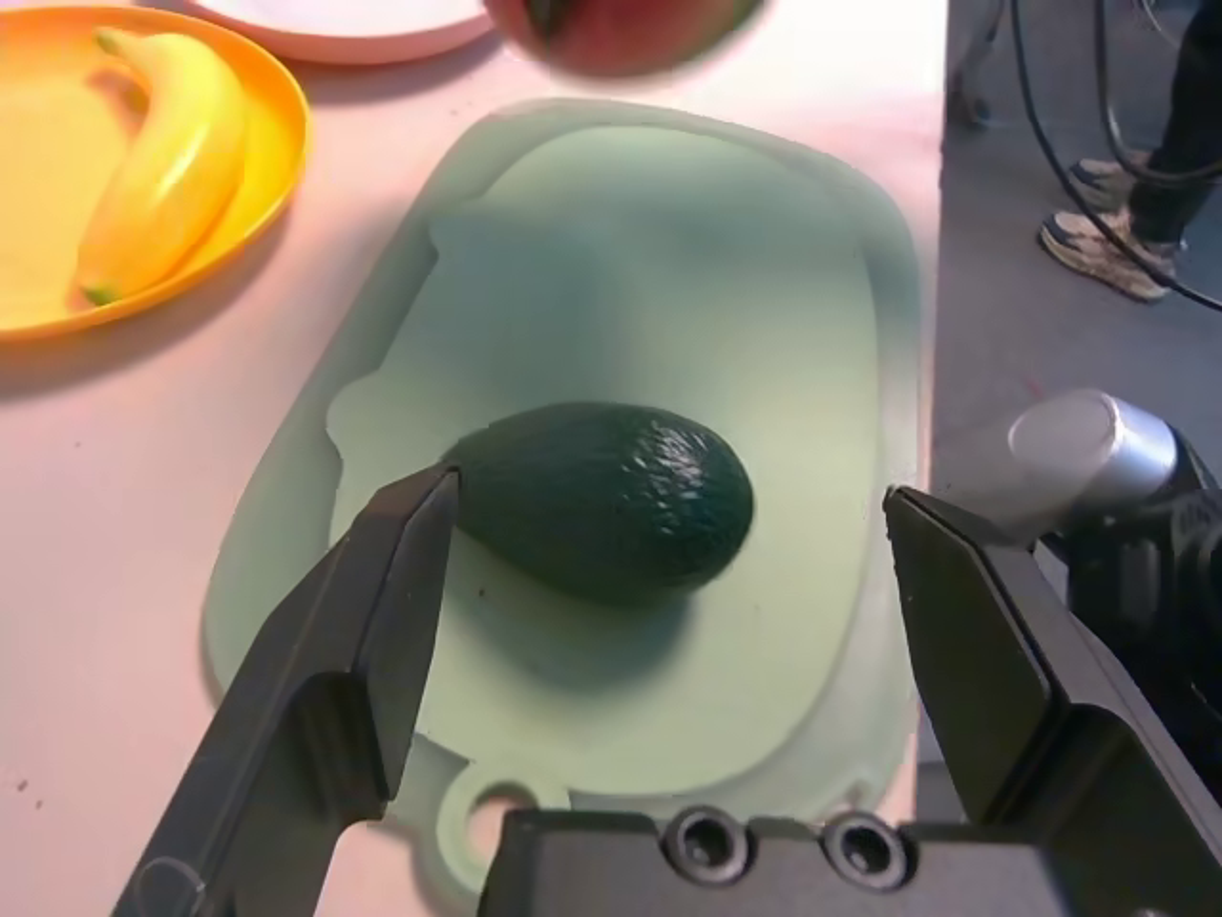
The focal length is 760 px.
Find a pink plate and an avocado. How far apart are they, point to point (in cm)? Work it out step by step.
Pink plate: at (329, 42), depth ≈ 35.5 cm
Avocado: at (621, 505), depth ≈ 19.1 cm
Offset across the image ≈ 25.0 cm
Depth offset = 35.5 - 19.1 = 16.4 cm
Distance = sqrt(offset across the image^2 + depth offset^2) = sqrt(25.0^2 + 16.4^2) = 29.9 cm
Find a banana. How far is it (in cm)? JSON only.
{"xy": [176, 180], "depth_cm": 29.2}
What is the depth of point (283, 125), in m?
0.336
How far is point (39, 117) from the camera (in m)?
0.331
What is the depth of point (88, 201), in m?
0.311
